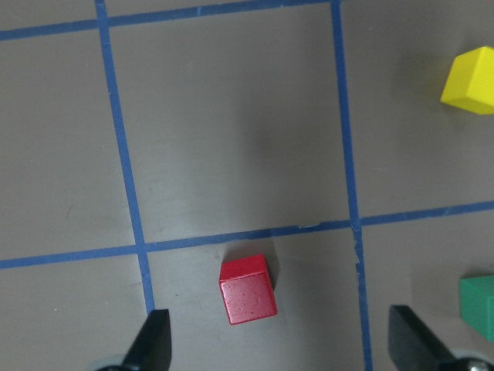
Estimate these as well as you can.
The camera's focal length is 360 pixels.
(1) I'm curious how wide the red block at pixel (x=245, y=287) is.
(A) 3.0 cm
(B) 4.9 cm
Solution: B
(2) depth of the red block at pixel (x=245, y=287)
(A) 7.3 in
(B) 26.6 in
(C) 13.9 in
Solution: C
